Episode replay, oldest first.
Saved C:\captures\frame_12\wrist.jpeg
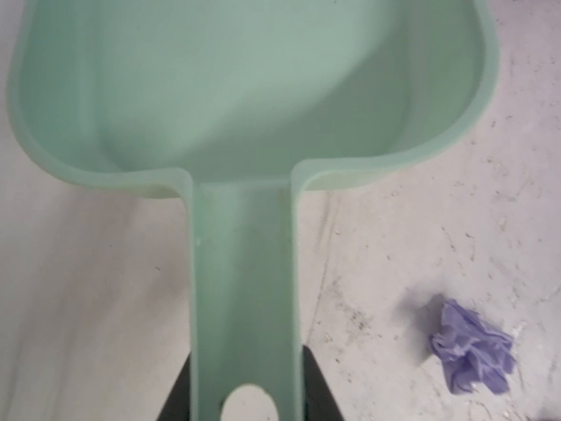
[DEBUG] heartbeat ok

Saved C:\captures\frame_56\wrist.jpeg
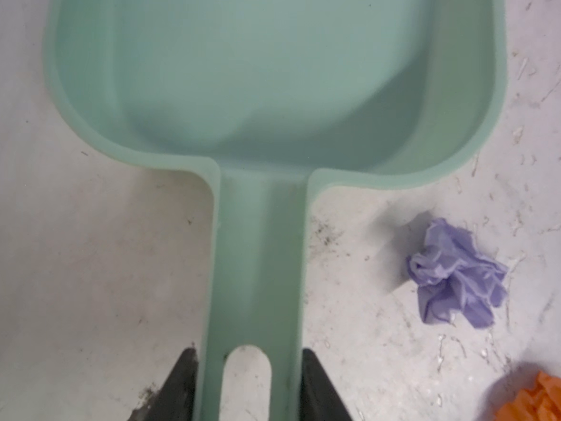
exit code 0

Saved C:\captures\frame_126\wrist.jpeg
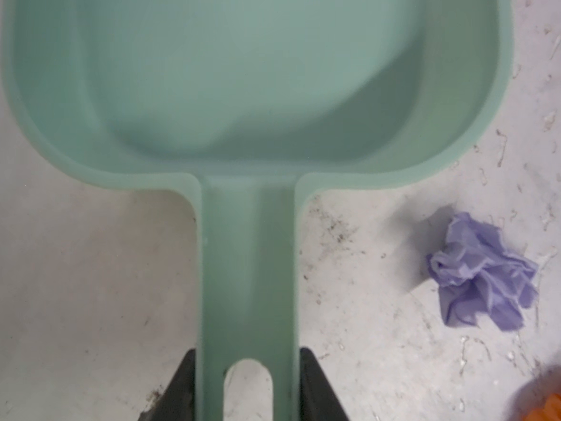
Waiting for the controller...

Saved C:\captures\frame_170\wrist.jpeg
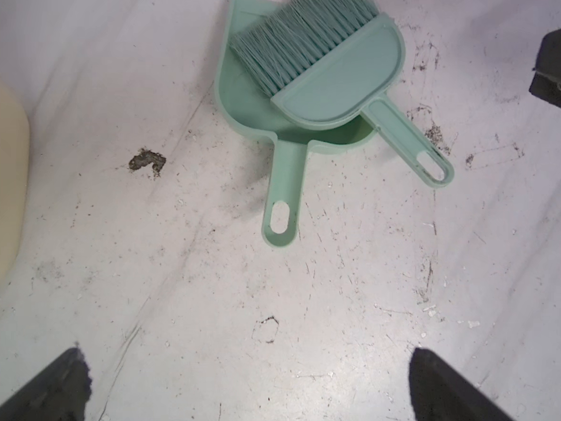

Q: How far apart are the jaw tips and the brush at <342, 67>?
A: 23.7 cm
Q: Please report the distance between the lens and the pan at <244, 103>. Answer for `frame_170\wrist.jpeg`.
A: 28.3 cm
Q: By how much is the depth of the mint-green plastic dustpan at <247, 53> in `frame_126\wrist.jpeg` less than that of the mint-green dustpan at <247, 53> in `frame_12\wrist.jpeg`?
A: 2.7 cm
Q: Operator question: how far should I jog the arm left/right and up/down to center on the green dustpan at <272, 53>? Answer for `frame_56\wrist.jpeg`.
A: 1.0 cm to the right, 7.5 cm up
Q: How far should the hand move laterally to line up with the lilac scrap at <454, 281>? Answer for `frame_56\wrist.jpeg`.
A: 6.8 cm to the right
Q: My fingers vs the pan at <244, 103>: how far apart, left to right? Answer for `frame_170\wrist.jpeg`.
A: 0.4 cm to the left
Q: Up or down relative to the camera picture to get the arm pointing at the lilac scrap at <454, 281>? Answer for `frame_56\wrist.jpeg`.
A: Up
